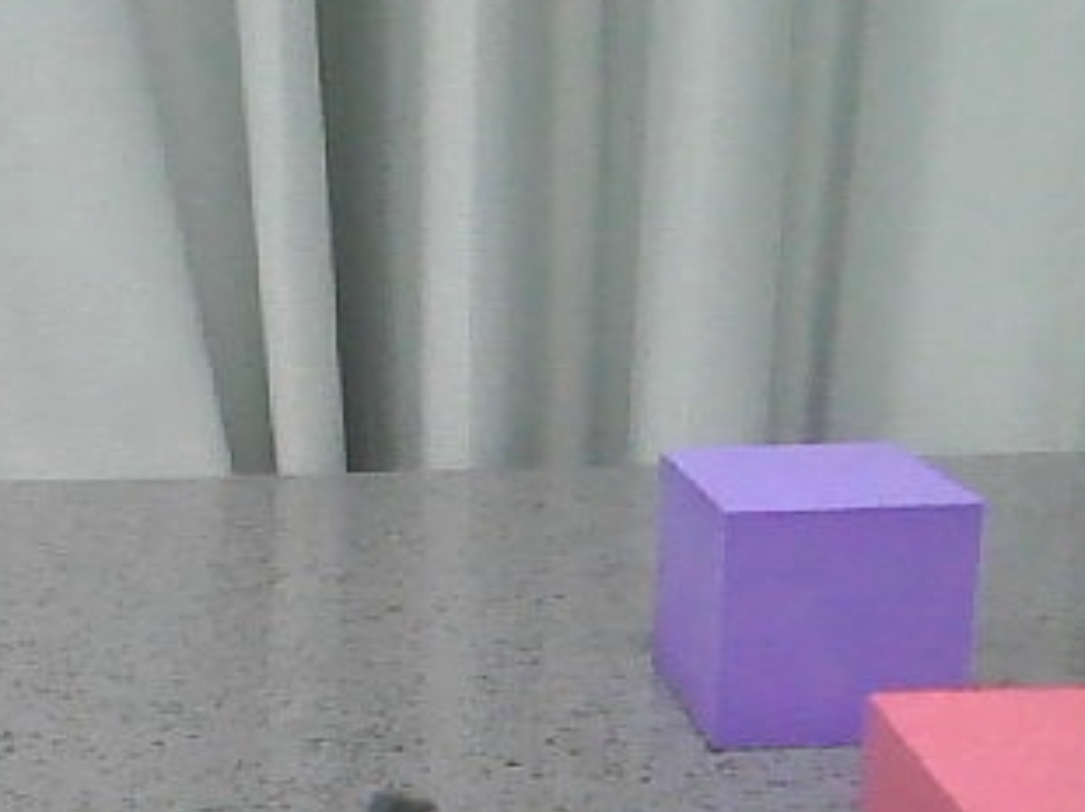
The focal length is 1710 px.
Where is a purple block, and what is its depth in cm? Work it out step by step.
Pixel: (820, 586)
Opposite edges: (656, 596), (978, 596)
Apparent span = 978 − 656 = 322 px
True span ≈ 8.2 cm
Depth = focal length × true span / apparent span = 1710 × 8.2 / 322 = 43.5 cm
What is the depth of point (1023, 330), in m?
0.67
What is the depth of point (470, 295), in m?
0.65
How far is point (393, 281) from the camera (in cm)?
66.5
